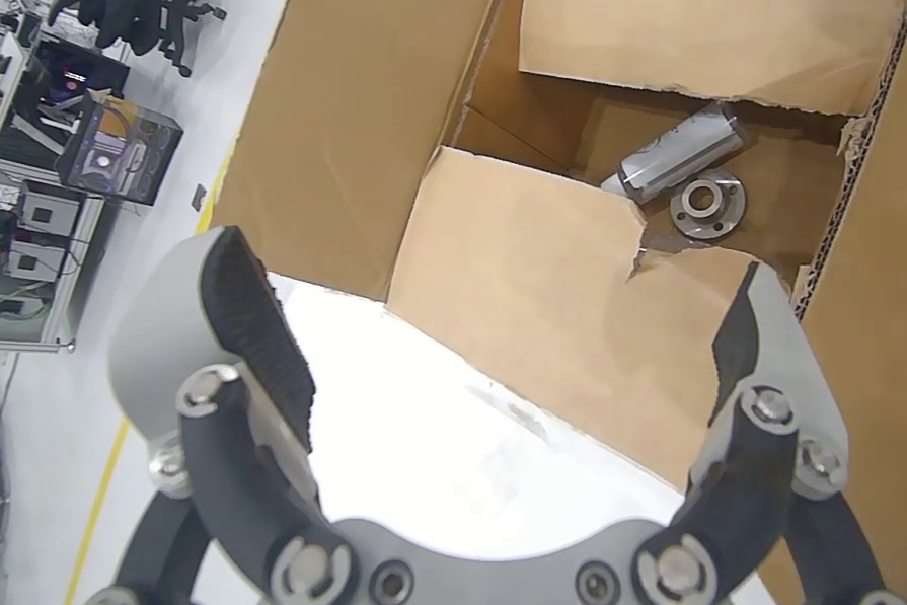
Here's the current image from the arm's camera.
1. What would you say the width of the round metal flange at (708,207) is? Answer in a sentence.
Measured across, the round metal flange at (708,207) comes to 57 millimeters.
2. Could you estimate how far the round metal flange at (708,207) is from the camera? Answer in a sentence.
The round metal flange at (708,207) sits 372 millimeters from the camera.
